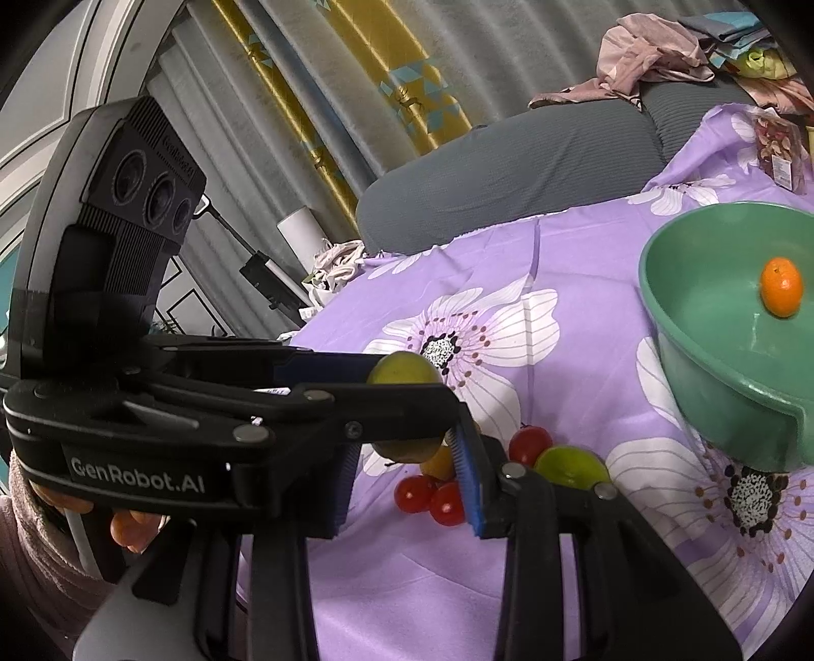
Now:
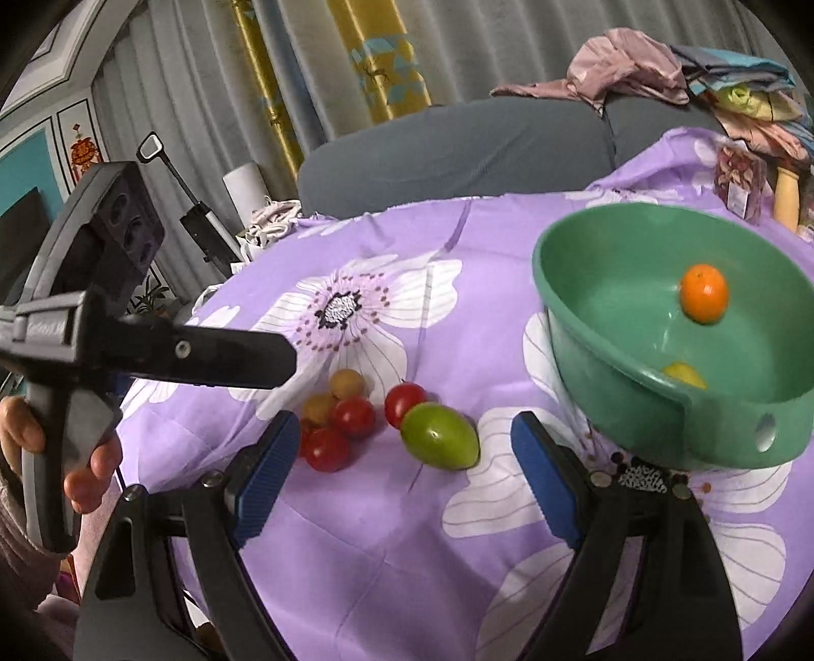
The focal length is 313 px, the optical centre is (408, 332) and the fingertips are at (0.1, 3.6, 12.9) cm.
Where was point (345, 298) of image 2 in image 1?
[441, 341]
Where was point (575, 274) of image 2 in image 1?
[671, 289]
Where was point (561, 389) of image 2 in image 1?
[678, 413]
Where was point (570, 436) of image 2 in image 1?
[695, 460]
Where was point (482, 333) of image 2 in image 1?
[593, 364]
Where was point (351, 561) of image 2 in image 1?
[495, 613]
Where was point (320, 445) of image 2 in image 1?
[448, 500]
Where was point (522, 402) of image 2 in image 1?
[649, 434]
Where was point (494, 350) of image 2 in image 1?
[610, 381]
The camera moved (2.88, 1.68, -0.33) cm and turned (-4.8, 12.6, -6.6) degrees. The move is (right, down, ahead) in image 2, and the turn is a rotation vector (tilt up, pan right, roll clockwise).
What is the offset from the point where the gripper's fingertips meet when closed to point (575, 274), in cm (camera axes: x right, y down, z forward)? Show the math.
Same point in image 1: (671, 289)
Lens distortion: too large to triangulate
Depth by eye ~ 20.3 cm
Right of the camera ~ 12.2 cm
Down from the camera ~ -4.2 cm
Offset = (right, down, depth) - fingertips = (12.2, -4.2, 20.3) - (0.1, 3.6, 12.9) = (12.1, -7.8, 7.4) cm
Between the fingers? no
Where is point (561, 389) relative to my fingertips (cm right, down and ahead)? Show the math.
Same point in image 1: (678, 413)
Lens distortion: too large to triangulate
Depth by eye ~ 14.7 cm
Right of the camera ~ 8.0 cm
Down from the camera ~ 2.9 cm
Offset = (right, down, depth) - fingertips = (8.0, 2.9, 14.7) - (0.1, 3.6, 12.9) = (7.9, -0.7, 1.8) cm
Between the fingers? no
